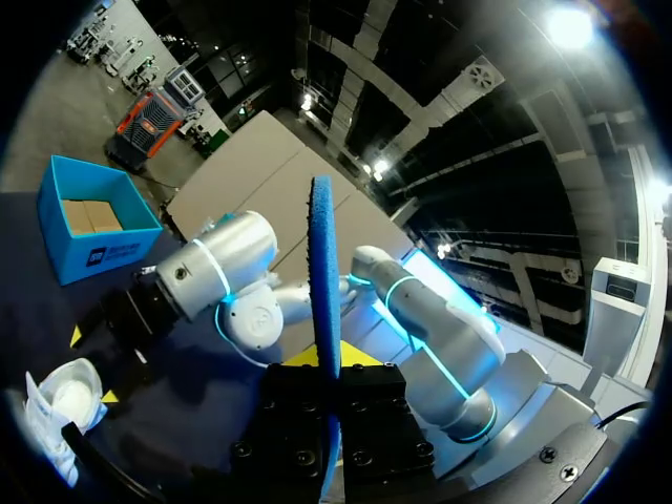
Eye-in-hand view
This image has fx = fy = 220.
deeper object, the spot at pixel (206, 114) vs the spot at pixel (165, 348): spot at pixel (206, 114)
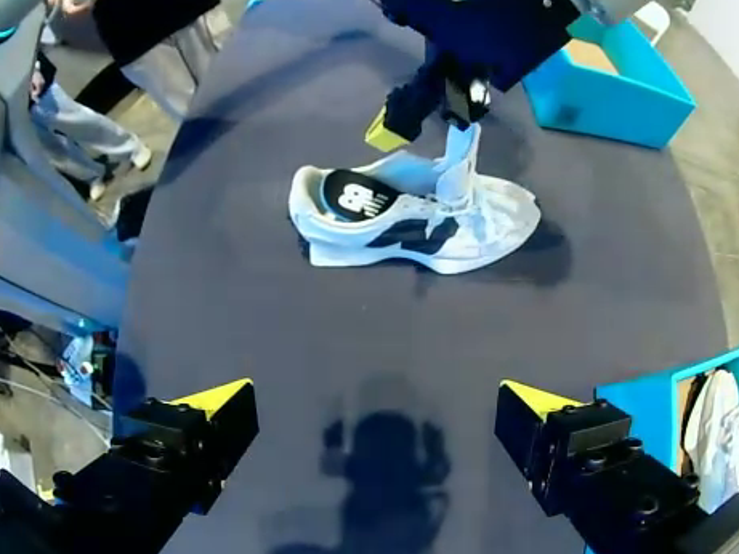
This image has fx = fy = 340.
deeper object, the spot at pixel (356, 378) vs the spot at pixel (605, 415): spot at pixel (356, 378)
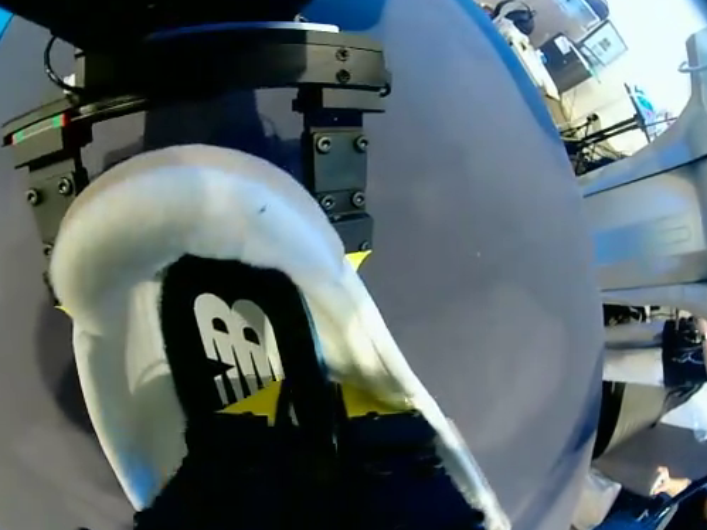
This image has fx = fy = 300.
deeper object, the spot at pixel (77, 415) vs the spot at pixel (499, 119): spot at pixel (499, 119)
